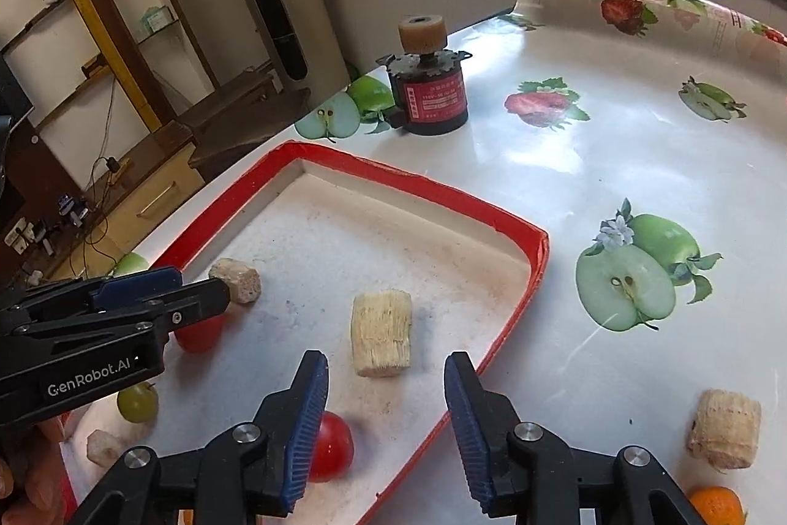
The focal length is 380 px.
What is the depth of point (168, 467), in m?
0.07
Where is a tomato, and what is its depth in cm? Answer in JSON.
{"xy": [334, 443], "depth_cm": 13.6}
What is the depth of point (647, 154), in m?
0.22
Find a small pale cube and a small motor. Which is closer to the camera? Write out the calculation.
Small pale cube: pixel (381, 317), depth ≈ 16.3 cm
Small motor: pixel (426, 78), depth ≈ 24.6 cm
Compare the depths: 16.3 < 24.6
Answer: small pale cube
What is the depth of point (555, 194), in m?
0.22
